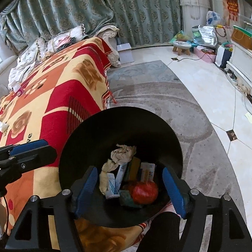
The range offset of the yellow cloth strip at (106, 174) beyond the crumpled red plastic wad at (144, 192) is 0.081 metres.
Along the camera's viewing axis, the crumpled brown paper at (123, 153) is 0.301 metres out.
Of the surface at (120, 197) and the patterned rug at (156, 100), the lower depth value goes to the surface at (120, 197).
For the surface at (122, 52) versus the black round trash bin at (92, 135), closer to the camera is the black round trash bin at (92, 135).
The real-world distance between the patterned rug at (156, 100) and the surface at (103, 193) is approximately 0.752 metres.
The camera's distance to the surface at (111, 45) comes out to 1.134 metres.
